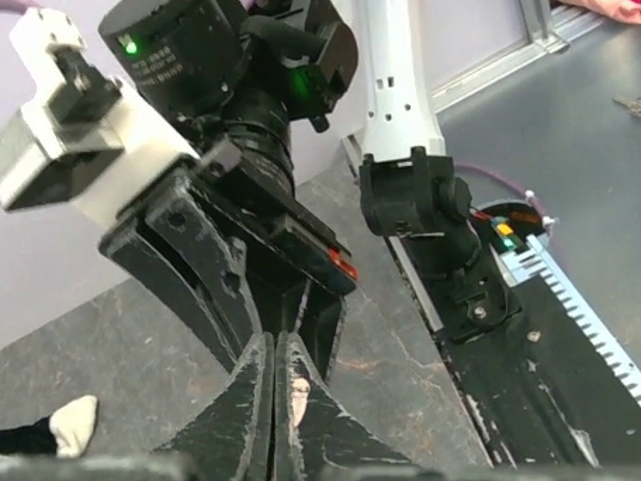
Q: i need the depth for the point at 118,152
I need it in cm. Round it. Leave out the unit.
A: 24
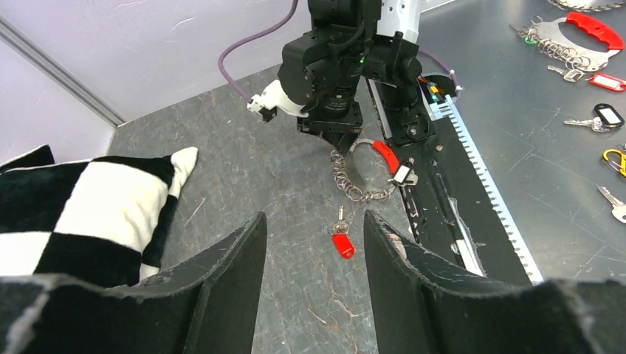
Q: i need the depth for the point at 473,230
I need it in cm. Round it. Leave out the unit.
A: 44
